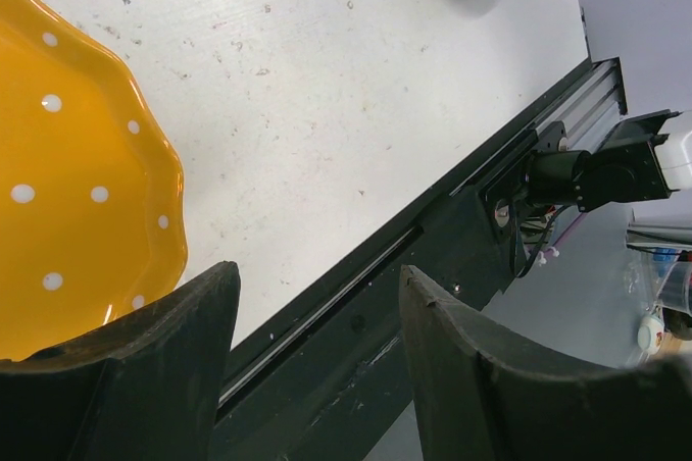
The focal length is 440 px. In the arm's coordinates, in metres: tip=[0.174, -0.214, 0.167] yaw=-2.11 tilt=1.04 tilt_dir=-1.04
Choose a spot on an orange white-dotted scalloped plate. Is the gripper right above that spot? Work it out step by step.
Orange white-dotted scalloped plate: at (5, 174)
Spot straight below the gripper: (164, 241)
Error right in the picture ≈ -0.082 m
Error up in the picture ≈ 0.035 m
Picture right, in the arm's axes = (cos(yaw), sin(yaw)) = (cos(-2.11), sin(-2.11)) = (-0.513, -0.858)
Picture up, in the arm's axes = (-sin(yaw), cos(yaw)) = (0.858, -0.513)
Move = error right × picture right + error up × picture up = -0.082 × (-0.513, -0.858) + 0.035 × (0.858, -0.513) = (0.072, 0.052) m
Target = tip + move = (0.174, -0.214) + (0.072, 0.052) = (0.246, -0.162) m
Length of the move = √(0.072² + 0.052²) = 0.089 m
Lined up (within 0.02 m)? 0.089 ≥ 0.02, so no
